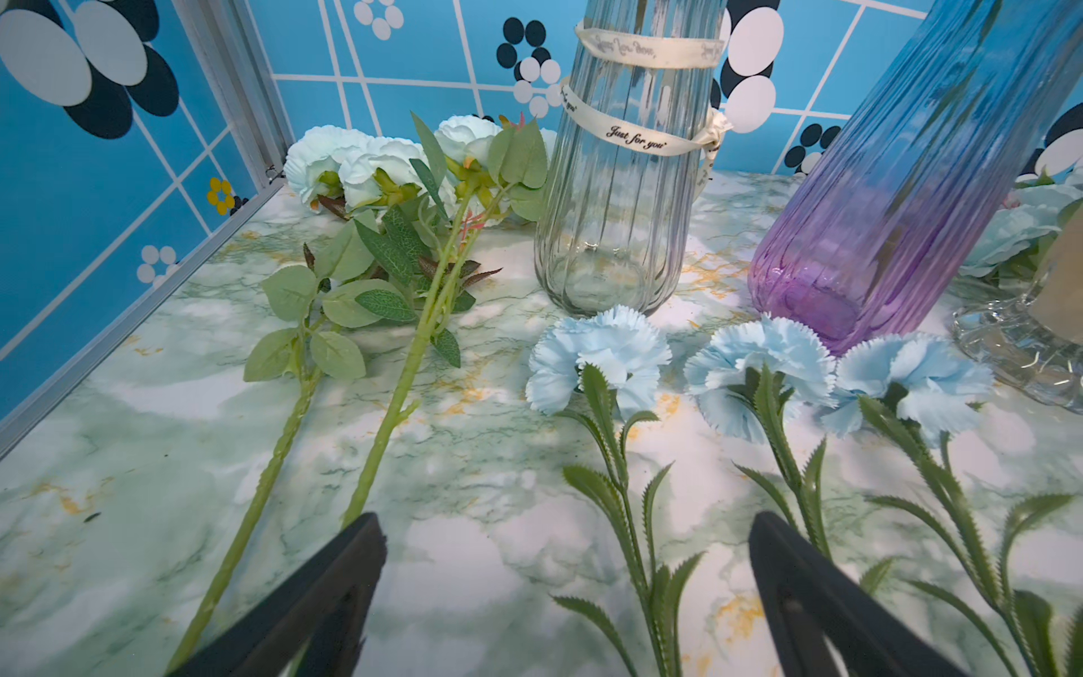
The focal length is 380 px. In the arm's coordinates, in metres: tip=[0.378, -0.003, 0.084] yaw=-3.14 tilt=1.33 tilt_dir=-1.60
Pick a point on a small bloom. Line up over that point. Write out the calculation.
Small bloom: pixel (604, 351)
Where the gripper would land: (540, 618)
Error right in the picture ≈ 0.024 m
Error up in the picture ≈ 0.086 m
Picture right, in the arm's axes = (cos(yaw), sin(yaw)) = (cos(-3.14), sin(-3.14)) = (-1.000, -0.002)
Picture up, in the arm's axes = (-sin(yaw), cos(yaw)) = (0.002, -1.000)
Move = error right · picture right + error up · picture up = 0.024 · (-1.000, -0.002) + 0.086 · (0.002, -1.000) = (-0.024, -0.086) m
New position = tip + move = (0.378, -0.003) + (-0.024, -0.086) = (0.354, -0.089) m
Length of the move = √((-0.024)² + (-0.086)²) = 0.089 m
Lined up before the move (within 0.02 m)? 0.089 ≥ 0.02, so no
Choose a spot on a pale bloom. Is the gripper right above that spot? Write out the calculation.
Pale bloom: pixel (351, 164)
Where the gripper would land: (540, 618)
Error right in the picture ≈ -0.147 m
Error up in the picture ≈ 0.232 m
Picture right, in the arm's axes = (cos(yaw), sin(yaw)) = (cos(-3.14), sin(-3.14)) = (-1.000, -0.002)
Picture up, in the arm's axes = (-sin(yaw), cos(yaw)) = (0.002, -1.000)
Move = error right · picture right + error up · picture up = -0.147 · (-1.000, -0.002) + 0.232 · (0.002, -1.000) = (0.147, -0.232) m
New position = tip + move = (0.378, -0.003) + (0.147, -0.232) = (0.525, -0.235) m
Length of the move = √(0.147² + (-0.232)²) = 0.275 m
Lined up (within 0.02 m)? 0.275 ≥ 0.02, so no
